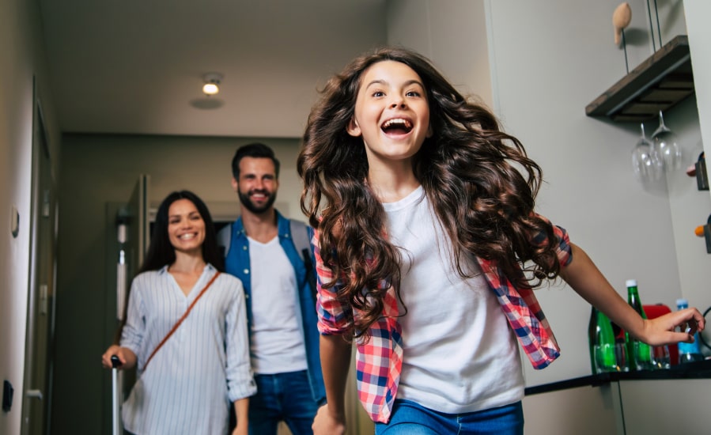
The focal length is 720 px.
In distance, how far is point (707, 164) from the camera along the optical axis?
57.7 inches

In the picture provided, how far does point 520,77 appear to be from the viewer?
226cm

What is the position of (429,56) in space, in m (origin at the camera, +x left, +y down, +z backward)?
(-0.29, -0.63, -2.80)

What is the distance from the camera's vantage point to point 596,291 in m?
1.35

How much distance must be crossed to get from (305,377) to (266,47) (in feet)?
6.41

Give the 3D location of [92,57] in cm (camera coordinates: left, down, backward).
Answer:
(138, -84, -378)

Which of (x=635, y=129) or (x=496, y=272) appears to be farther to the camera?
(x=635, y=129)

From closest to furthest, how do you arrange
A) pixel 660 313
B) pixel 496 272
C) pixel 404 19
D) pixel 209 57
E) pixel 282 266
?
1. pixel 496 272
2. pixel 660 313
3. pixel 282 266
4. pixel 404 19
5. pixel 209 57

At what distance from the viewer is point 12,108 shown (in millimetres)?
2375

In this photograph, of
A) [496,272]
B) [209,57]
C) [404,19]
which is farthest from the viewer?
[209,57]

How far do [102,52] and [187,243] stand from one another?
1.67 metres

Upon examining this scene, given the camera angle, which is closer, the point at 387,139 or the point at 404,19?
the point at 387,139

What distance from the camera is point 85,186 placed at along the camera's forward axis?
503 cm

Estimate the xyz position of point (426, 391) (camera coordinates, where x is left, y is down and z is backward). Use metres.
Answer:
(-0.12, 0.30, -1.26)

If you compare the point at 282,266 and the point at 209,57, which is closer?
the point at 282,266

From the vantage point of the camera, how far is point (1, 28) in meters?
2.06

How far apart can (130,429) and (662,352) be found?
5.50 ft

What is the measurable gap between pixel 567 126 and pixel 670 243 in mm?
517

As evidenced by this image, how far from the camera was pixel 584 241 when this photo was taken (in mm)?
2244

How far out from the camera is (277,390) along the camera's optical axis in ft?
8.10

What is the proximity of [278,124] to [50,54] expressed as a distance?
5.54 feet

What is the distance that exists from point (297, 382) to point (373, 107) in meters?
1.39

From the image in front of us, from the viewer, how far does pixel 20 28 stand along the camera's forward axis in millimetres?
2572
